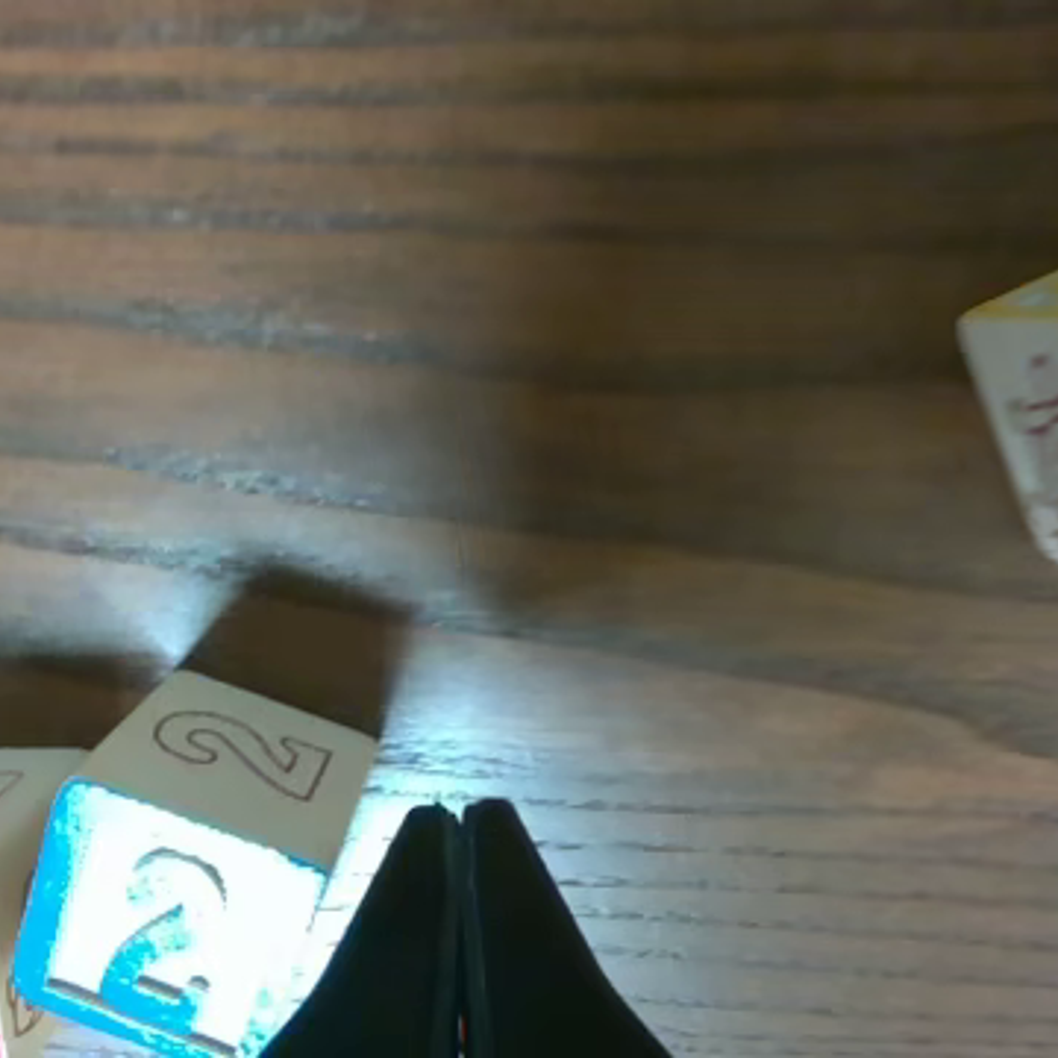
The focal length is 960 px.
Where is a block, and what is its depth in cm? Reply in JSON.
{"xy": [204, 809], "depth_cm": 10.0}
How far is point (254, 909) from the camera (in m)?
0.099
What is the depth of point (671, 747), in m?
0.122
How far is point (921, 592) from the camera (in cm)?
11.4
